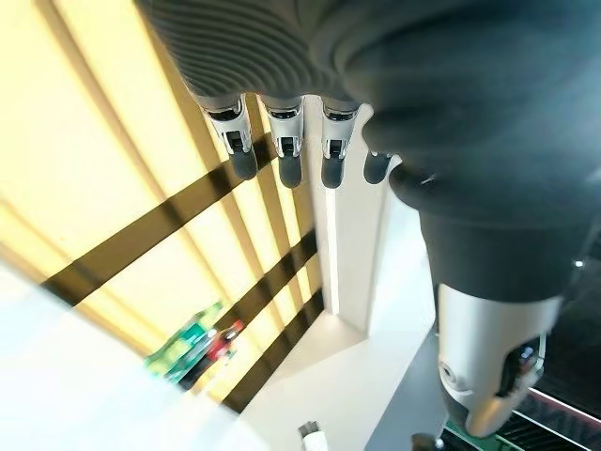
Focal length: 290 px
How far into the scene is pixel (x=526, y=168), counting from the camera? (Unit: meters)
0.056

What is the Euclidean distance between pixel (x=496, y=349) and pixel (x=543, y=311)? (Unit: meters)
0.023

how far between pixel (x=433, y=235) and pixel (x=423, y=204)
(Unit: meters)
0.013

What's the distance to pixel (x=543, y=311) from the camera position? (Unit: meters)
0.081

